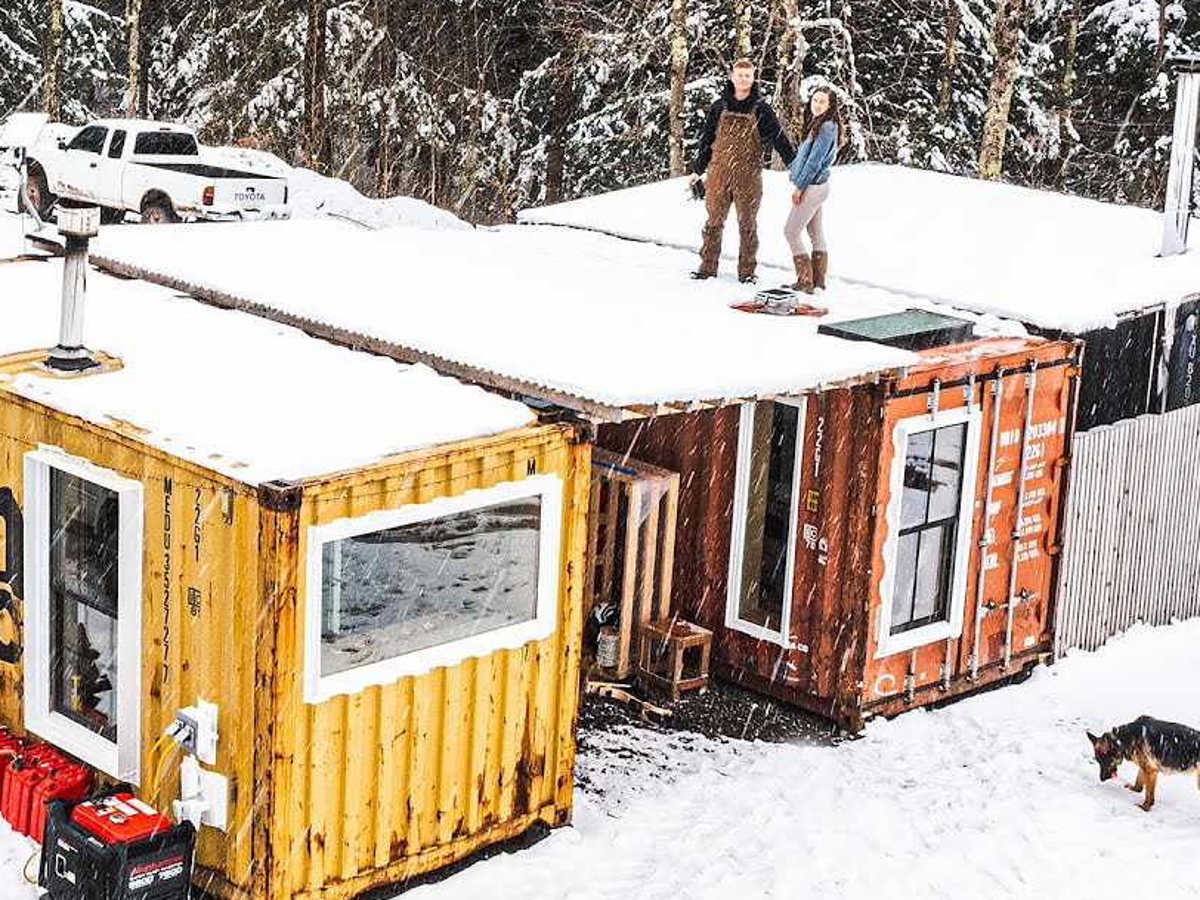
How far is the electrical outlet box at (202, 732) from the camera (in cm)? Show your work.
Opposite edges: (199, 698), (199, 760)
True span ≈ 31.4 cm
Span in the image = 760 − 698 = 62 px
Focal length ≈ 1870 px
Distance = focal length × true span ÷ span in the image = 1870 × 31.4 ÷ 62 = 947.1 cm
